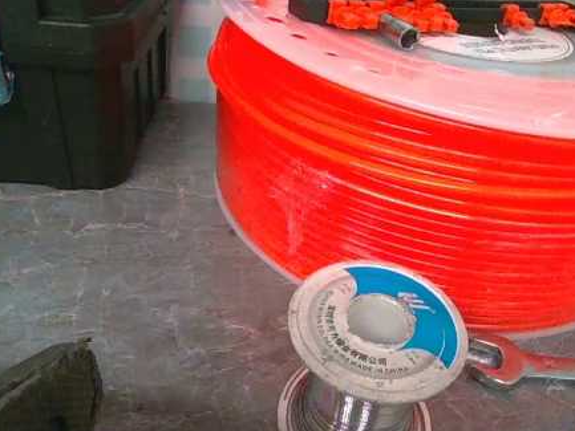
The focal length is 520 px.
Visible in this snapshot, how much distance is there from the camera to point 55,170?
1.064ft

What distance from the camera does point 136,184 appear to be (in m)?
0.347

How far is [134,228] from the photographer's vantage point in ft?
1.020

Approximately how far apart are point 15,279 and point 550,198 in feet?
0.851

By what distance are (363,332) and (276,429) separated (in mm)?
64

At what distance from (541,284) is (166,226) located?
8.25 inches

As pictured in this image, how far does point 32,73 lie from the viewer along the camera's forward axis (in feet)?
0.914

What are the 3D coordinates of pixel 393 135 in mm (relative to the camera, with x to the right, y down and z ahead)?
(45, -33, 212)

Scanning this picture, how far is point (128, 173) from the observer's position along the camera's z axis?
350mm

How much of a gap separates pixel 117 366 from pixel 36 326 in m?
0.047

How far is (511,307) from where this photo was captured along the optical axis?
0.250 m

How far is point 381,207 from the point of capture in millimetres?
230

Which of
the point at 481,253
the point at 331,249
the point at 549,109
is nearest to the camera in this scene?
the point at 549,109

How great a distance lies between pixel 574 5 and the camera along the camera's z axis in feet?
1.044

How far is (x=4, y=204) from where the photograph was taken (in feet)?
1.046

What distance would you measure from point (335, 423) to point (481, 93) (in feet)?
0.478

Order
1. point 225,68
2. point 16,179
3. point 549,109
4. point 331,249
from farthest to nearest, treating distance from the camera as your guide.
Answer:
point 16,179, point 225,68, point 331,249, point 549,109

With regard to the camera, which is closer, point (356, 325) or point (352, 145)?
point (356, 325)

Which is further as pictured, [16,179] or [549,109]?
[16,179]

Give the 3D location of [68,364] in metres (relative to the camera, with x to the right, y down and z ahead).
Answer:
(-0.037, 0.025, 0.092)

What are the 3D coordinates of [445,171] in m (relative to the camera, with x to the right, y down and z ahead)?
(0.066, -0.018, 0.211)

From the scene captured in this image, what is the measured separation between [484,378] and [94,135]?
0.822 ft
